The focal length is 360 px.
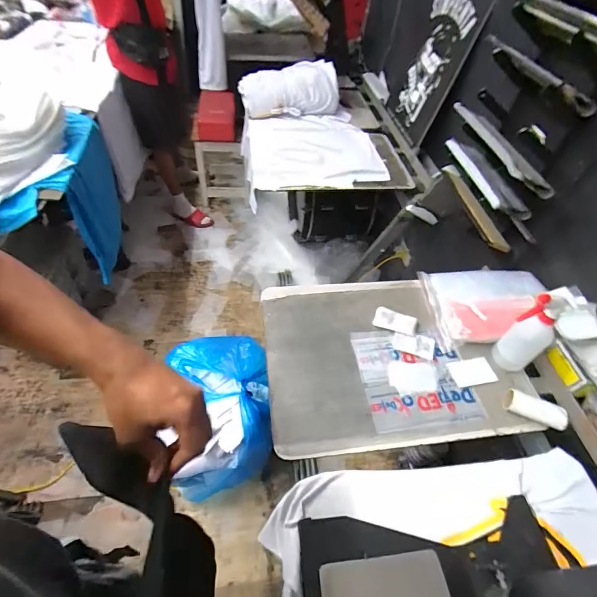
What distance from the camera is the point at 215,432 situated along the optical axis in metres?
1.11

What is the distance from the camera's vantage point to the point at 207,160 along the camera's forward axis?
2.33 meters

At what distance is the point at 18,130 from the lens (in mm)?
1003

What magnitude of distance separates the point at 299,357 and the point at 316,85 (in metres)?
1.32

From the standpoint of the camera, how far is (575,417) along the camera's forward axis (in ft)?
2.41

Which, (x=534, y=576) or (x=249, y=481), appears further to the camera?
(x=249, y=481)

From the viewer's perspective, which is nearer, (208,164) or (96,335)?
(96,335)

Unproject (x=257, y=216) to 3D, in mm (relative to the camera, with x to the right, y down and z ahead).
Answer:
(-262, -527, 2306)

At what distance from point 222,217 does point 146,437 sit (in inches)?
84.20

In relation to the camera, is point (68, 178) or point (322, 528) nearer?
point (322, 528)

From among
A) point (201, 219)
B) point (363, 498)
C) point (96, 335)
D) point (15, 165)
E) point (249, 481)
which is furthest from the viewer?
point (201, 219)

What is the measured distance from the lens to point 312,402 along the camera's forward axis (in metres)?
0.70

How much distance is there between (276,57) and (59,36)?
1013 mm

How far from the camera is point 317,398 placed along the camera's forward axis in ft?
2.31

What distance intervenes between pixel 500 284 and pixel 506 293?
0.03m

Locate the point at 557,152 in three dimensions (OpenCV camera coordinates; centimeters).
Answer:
(60.3, -34.0, 83.2)

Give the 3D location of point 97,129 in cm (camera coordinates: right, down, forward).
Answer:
(-72.2, -60.6, 128.4)

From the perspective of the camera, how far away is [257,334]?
1.75 meters

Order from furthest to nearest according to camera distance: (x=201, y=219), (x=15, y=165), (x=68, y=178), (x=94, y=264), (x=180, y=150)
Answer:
(x=180, y=150)
(x=201, y=219)
(x=94, y=264)
(x=68, y=178)
(x=15, y=165)

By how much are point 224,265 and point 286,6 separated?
1.37 metres

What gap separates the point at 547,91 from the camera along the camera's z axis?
744mm

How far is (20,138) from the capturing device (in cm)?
98.4

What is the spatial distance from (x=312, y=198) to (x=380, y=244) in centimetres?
59.6
